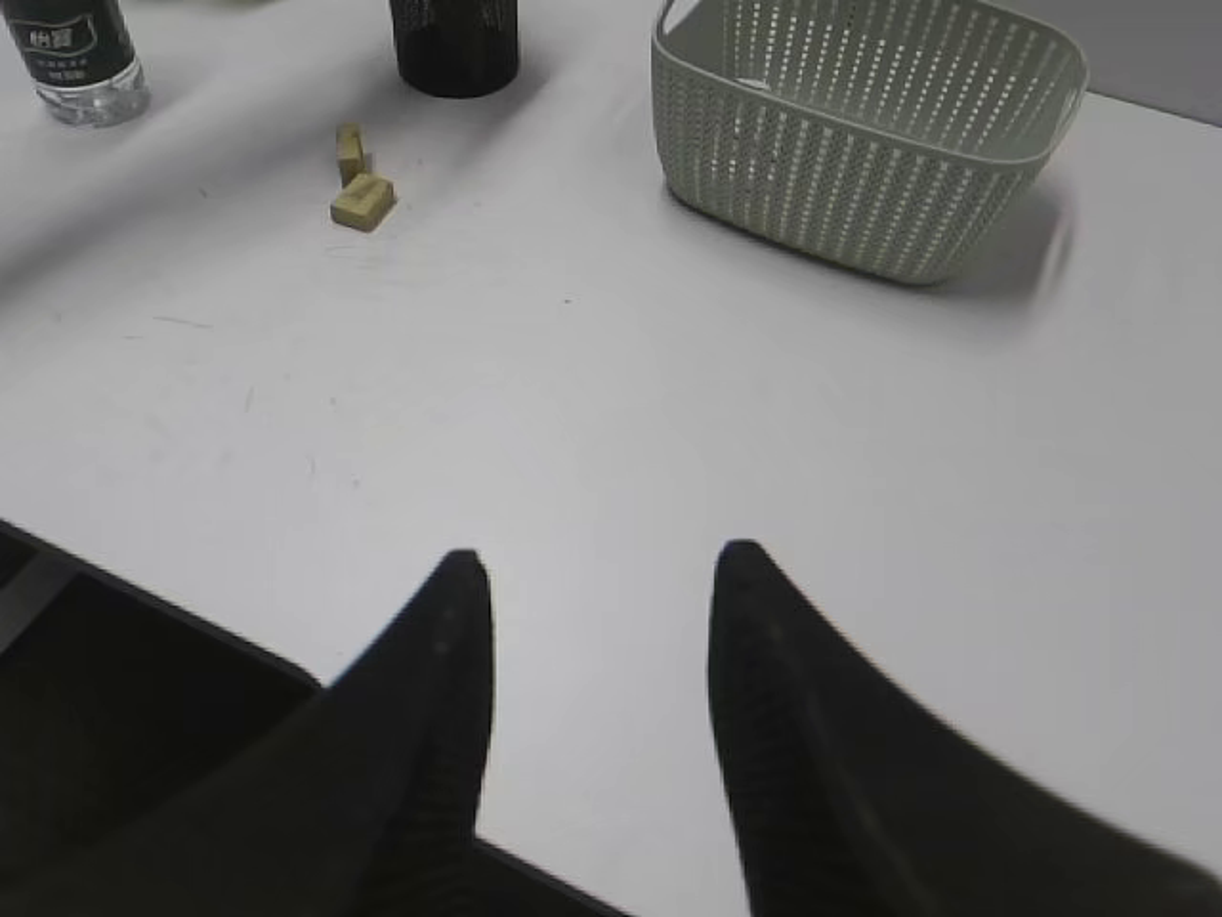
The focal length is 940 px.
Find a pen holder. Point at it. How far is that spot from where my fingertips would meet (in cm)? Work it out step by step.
Where the fingertips would meet: pixel (605, 619), depth ≈ 12.1 cm
Pen holder: pixel (457, 41), depth ≈ 56.1 cm
Forward = object depth - fingertip depth = 56.1 - 12.1 = 44.0 cm
Right of the fingertips ≈ -9.3 cm
Down from the fingertips ≈ -25.2 cm
Straight-line distance = √(forward² + right² + down²) = √(44.0² + (-9.3)² + (-25.2)²) = 51.6 cm
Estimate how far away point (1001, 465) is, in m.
0.425
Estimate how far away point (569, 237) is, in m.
0.509
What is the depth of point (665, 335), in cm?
46.6
